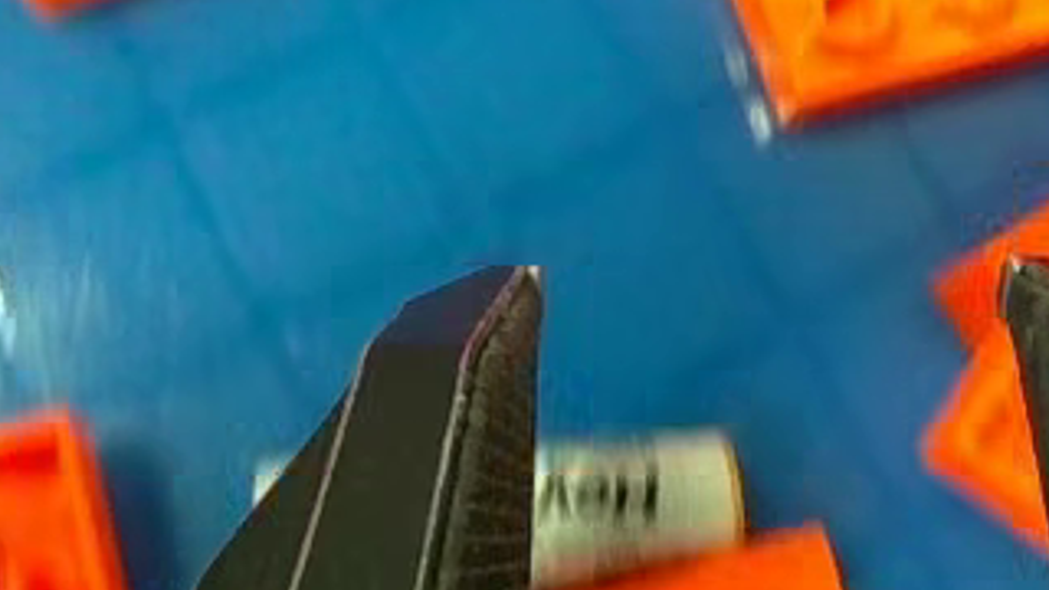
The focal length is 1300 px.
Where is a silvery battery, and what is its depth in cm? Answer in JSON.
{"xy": [627, 506], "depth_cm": 12.8}
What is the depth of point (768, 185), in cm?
15.1
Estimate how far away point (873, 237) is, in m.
0.150
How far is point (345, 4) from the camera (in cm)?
15.1
